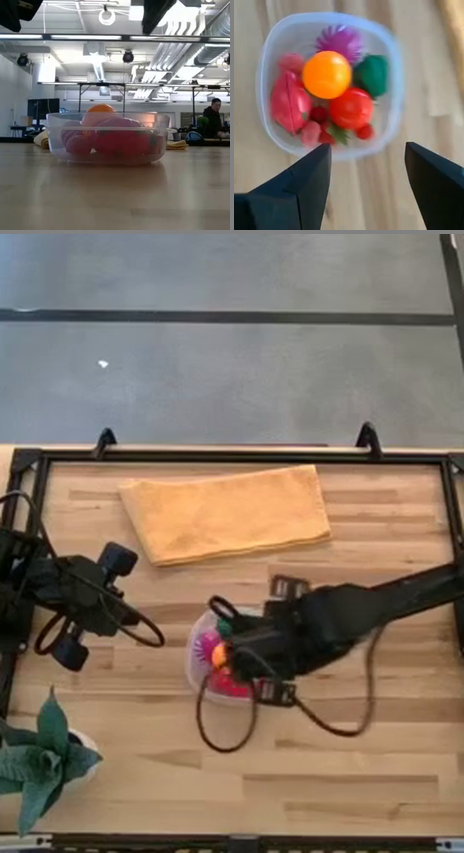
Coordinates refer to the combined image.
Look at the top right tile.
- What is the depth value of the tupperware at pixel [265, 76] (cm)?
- Approximately 27.6 centimeters
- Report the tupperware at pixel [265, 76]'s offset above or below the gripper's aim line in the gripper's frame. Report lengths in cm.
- 0.8 centimeters up
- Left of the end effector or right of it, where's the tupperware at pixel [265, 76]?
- Left
